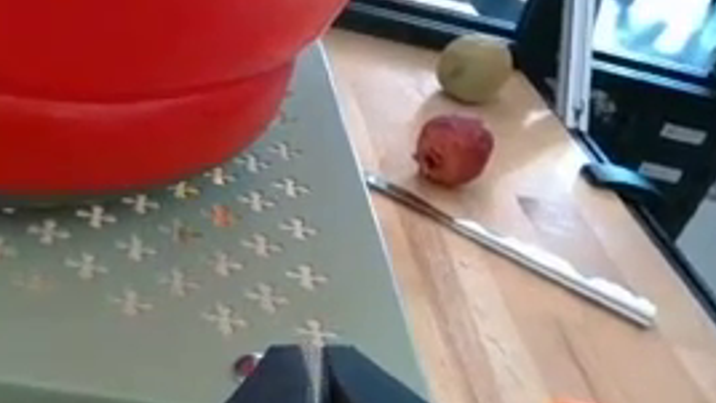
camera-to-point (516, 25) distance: 841 millimeters
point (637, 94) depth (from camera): 883 millimeters
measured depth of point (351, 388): 91 millimeters
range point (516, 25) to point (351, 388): 785 millimeters
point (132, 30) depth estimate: 118 millimeters
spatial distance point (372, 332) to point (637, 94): 783 millimeters
